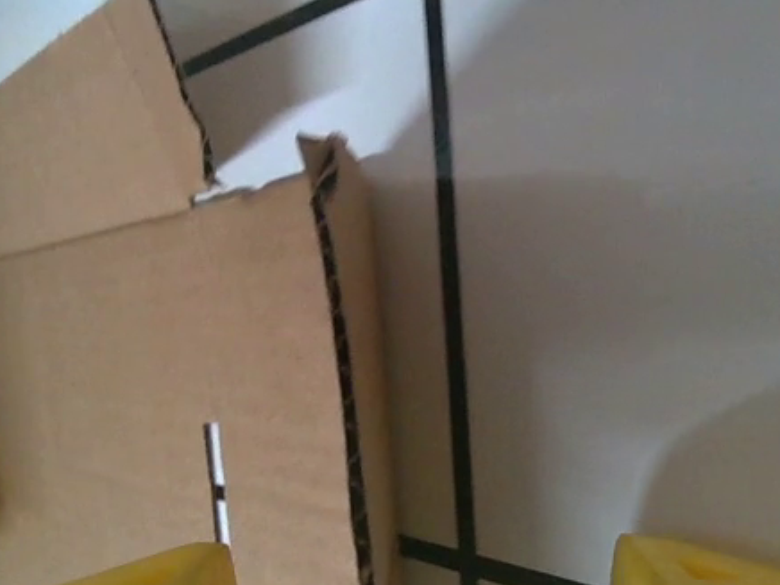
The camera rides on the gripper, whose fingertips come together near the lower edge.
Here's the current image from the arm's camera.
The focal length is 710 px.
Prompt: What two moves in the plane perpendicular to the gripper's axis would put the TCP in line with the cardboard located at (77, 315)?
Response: 10.2 centimetres left; 2.3 centimetres down

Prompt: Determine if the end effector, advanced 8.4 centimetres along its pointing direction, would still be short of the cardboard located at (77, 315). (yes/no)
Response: yes

